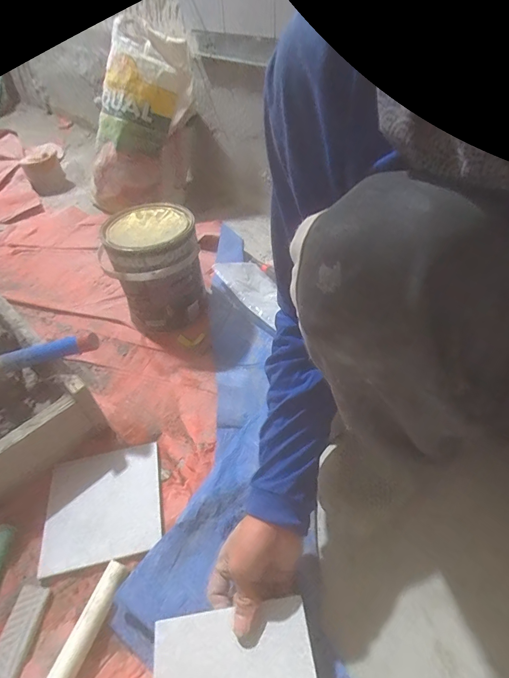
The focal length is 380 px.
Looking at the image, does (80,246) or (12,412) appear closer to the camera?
(12,412)

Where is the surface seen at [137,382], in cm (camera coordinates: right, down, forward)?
(-20.5, 7.6, 66.3)

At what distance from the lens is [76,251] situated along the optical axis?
93.7 centimetres

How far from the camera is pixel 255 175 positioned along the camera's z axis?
966 millimetres

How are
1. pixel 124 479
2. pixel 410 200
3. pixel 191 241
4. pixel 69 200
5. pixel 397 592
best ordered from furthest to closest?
1. pixel 69 200
2. pixel 191 241
3. pixel 124 479
4. pixel 397 592
5. pixel 410 200

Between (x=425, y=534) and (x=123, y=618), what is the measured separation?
0.361 meters

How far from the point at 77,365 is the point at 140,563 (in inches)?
14.78

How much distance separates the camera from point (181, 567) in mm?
435

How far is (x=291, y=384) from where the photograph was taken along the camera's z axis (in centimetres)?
41.9

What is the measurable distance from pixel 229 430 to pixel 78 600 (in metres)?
0.271

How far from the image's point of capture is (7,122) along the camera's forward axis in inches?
46.70

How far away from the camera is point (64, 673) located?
37.3 cm

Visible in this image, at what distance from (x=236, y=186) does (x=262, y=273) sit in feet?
0.990

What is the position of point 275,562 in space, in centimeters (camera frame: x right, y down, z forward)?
(2.1, 22.4, 37.8)

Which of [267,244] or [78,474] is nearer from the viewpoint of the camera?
[78,474]

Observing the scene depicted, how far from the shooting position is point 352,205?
0.665ft

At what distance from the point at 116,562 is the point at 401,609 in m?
0.327

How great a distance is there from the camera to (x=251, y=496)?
485mm

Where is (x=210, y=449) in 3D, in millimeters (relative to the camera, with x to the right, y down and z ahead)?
(-65, 163, 556)

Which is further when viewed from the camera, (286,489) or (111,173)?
(111,173)

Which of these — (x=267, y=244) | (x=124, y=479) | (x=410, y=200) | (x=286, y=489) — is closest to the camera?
(x=410, y=200)

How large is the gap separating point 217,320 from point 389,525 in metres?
0.458

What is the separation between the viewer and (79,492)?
20.07 inches
